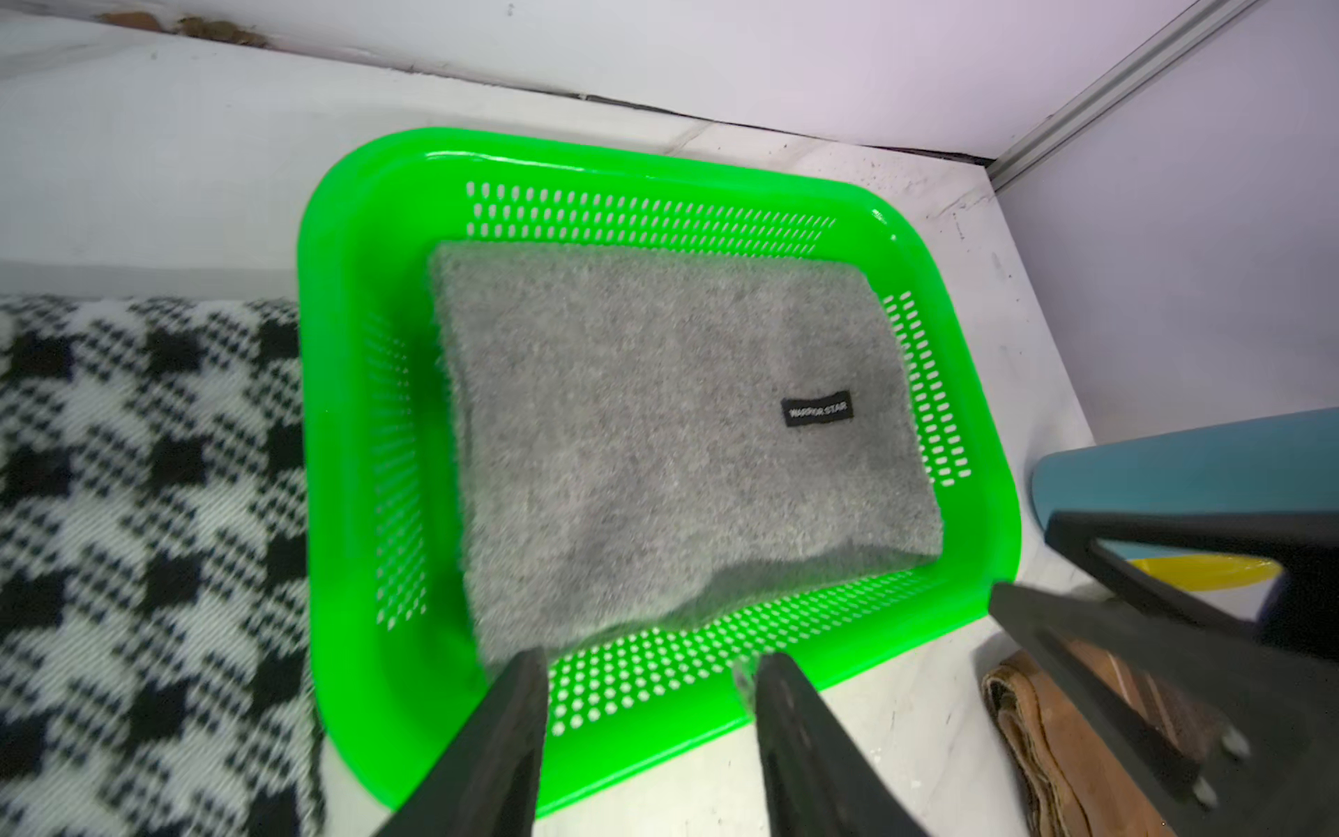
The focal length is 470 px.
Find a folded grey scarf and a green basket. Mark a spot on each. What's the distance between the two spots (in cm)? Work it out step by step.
Folded grey scarf: pixel (667, 450), depth ≈ 25.3 cm
Green basket: pixel (362, 305), depth ≈ 20.0 cm
Difference across the image ≈ 14.5 cm
Depth difference = 25.3 − 20.0 = 5.3 cm
Total distance = √(difference across the image² + depth difference²) = √(14.5² + 5.3²) = 15.4 cm
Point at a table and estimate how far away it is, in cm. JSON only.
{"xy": [146, 146], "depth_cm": 25.2}
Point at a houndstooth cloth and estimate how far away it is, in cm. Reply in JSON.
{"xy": [146, 508], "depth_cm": 18.1}
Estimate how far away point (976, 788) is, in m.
0.338
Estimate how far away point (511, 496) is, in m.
0.210
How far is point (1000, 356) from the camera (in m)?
0.496
